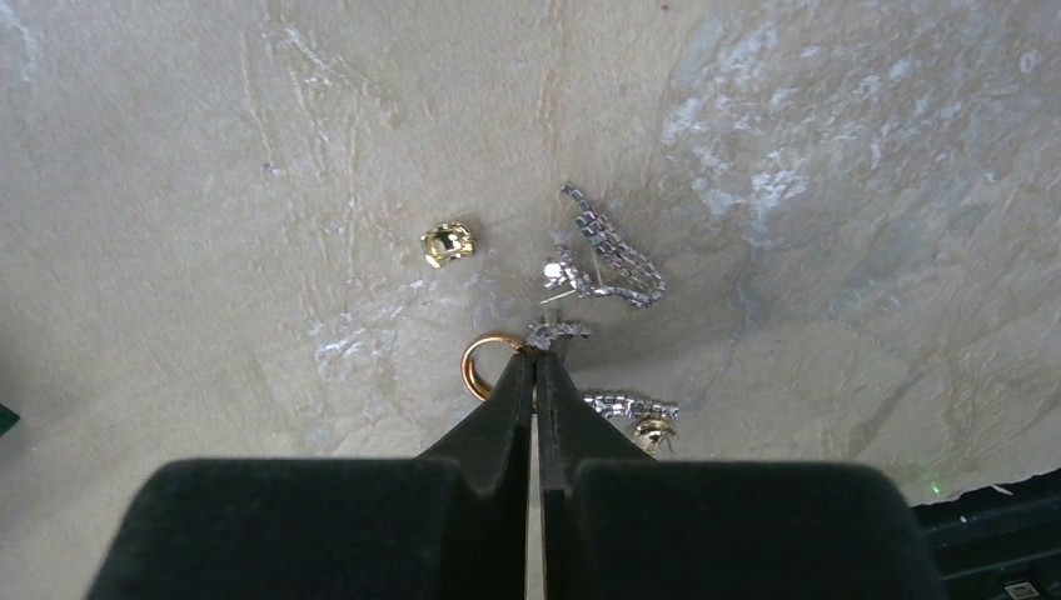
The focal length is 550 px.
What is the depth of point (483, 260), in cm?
13.8
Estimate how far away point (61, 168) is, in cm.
12.9
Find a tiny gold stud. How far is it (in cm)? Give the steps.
Pixel: (447, 243)
Edge pixels: (424, 251), (471, 234)
Apparent span = √((471 - 424)² + (251 - 234)²) = 50 px
True span ≈ 1.2 cm
Distance = focal length × true span / apparent span = 550 × 1.2 / 50 = 13.2 cm
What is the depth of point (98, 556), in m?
0.194
